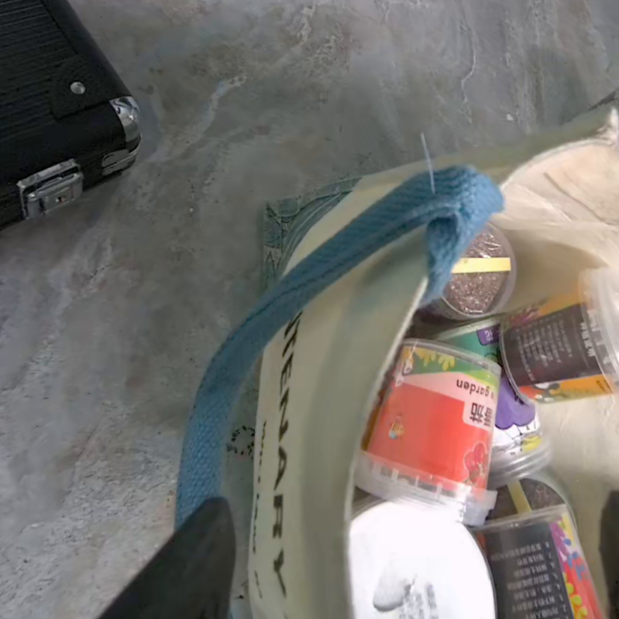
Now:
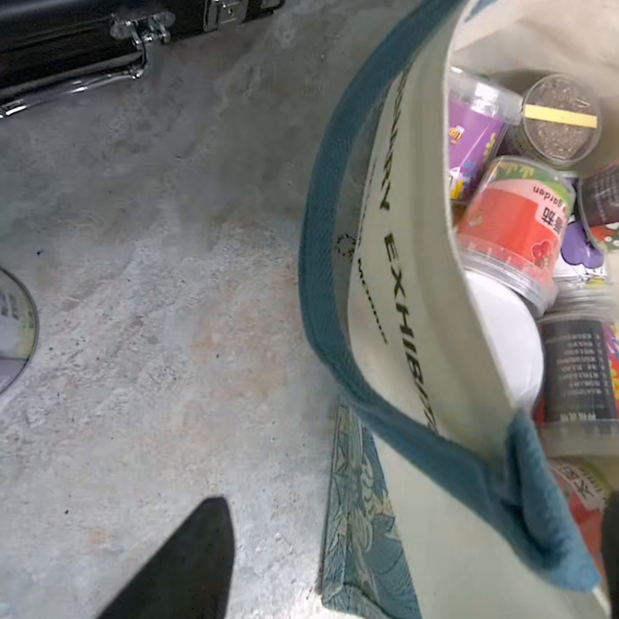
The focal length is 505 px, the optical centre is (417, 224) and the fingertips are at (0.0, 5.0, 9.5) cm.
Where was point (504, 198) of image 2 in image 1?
[426, 400]
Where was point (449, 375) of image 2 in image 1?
out of view
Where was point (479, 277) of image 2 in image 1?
[408, 510]
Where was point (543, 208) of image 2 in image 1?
[471, 404]
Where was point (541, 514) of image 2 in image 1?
out of view
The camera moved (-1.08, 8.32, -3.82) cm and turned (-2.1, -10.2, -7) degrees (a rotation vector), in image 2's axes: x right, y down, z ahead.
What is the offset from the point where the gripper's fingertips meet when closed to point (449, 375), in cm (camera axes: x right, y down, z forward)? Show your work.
In image 1: out of view, so can't triangulate
Depth by eye ≈ 13.2 cm
Right of the camera ≈ 0.8 cm
Down from the camera ≈ 3.7 cm
From the fingertips = (right, down, depth) - fingertips = (0.8, 3.7, 13.2) - (0.0, 5.0, 9.5) = (0.8, -1.3, 3.7) cm
Between the fingers? no
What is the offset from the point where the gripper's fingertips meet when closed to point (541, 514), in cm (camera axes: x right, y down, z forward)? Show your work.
In image 1: out of view, so can't triangulate
Depth by eye ≈ 10.6 cm
Right of the camera ≈ 2.6 cm
Down from the camera ≈ 5.7 cm
From the fingertips = (right, down, depth) - fingertips = (2.6, 5.7, 10.6) - (0.0, 5.0, 9.5) = (2.6, 0.7, 1.1) cm
Between the fingers? maybe
